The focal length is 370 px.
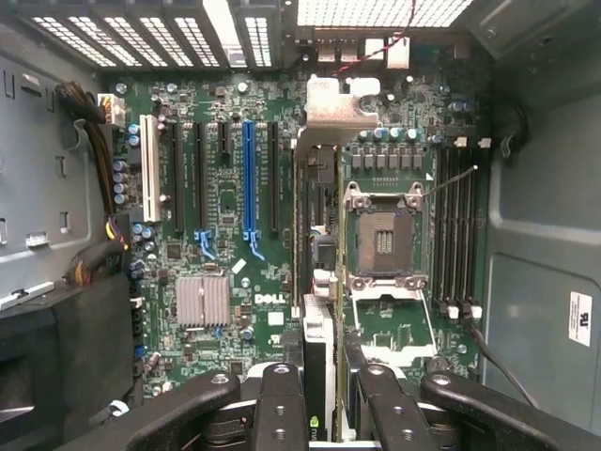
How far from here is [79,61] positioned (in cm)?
27.3

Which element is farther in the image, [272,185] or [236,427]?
[272,185]

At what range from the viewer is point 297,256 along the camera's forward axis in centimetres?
31.6

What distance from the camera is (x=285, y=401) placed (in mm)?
88

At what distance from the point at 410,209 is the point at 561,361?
0.492ft

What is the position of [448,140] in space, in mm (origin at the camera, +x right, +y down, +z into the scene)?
(126, -76, 311)

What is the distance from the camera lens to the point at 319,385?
0.125 m

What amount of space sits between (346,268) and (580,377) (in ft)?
0.568

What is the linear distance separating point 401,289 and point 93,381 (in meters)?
0.242

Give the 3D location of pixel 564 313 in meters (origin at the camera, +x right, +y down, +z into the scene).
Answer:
(0.172, 0.054, 0.236)

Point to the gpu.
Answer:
[318, 234]

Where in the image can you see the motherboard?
(225, 234)

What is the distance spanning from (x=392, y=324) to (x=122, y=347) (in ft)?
0.740

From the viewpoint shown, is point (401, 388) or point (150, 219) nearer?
point (401, 388)

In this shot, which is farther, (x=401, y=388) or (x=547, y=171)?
(x=547, y=171)

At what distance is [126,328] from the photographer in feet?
0.955

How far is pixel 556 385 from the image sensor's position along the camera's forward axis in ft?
0.797

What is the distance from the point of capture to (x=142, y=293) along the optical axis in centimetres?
32.2

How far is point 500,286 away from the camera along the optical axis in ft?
1.012

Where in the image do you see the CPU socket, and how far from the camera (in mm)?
(382, 241), 321 mm
